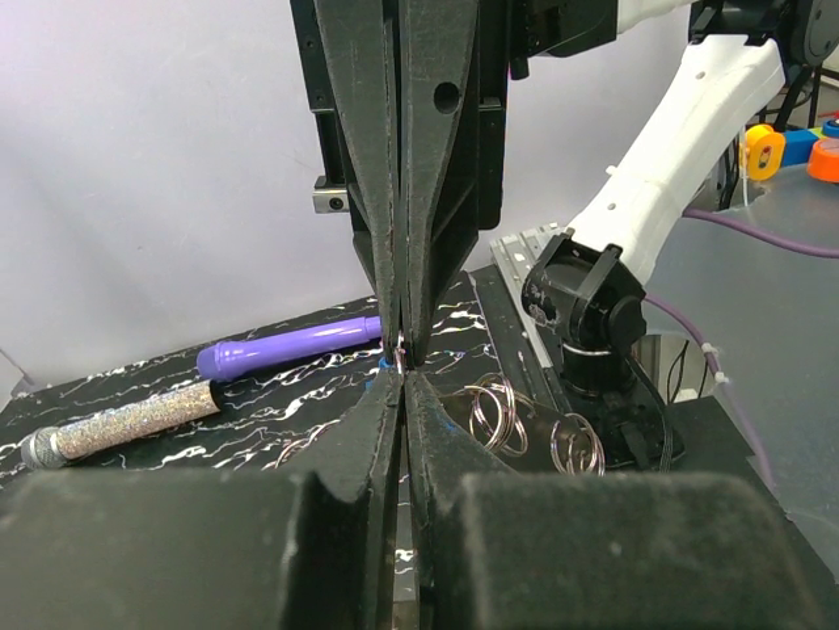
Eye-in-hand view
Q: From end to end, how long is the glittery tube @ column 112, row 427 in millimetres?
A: 186 mm
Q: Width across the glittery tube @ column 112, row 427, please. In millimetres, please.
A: 38 mm
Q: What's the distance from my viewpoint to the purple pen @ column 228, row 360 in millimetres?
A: 617 mm
